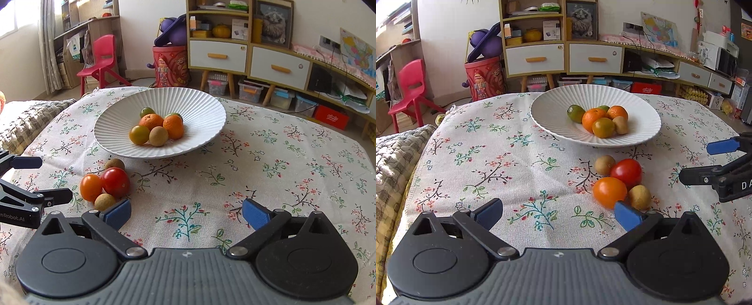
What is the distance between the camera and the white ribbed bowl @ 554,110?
Along the camera's viewing axis, the white ribbed bowl @ 554,110 is 11.4 inches out.
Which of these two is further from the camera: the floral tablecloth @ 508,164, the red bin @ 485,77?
Comparing the red bin @ 485,77 and the floral tablecloth @ 508,164, the more distant object is the red bin.
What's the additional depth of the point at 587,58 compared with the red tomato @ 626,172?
The additional distance from the camera to the point at 587,58, beyond the red tomato @ 626,172, is 31.1 inches.
